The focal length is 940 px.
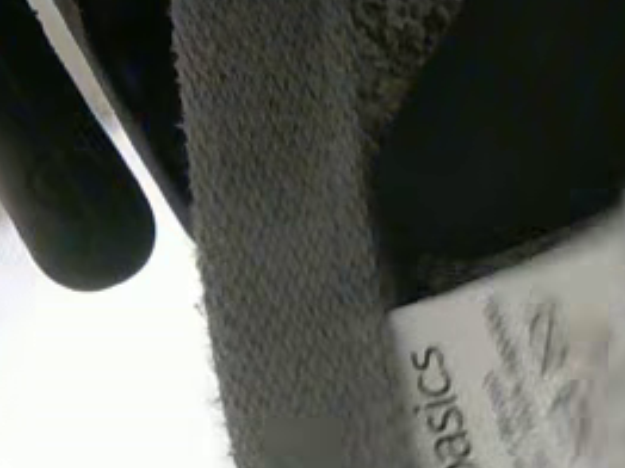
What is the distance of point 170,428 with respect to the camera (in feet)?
1.151

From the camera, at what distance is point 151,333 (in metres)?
0.411

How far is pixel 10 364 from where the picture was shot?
18.73 inches

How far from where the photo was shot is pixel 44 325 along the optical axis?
0.483 m

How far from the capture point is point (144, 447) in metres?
0.353

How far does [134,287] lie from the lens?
0.450 metres
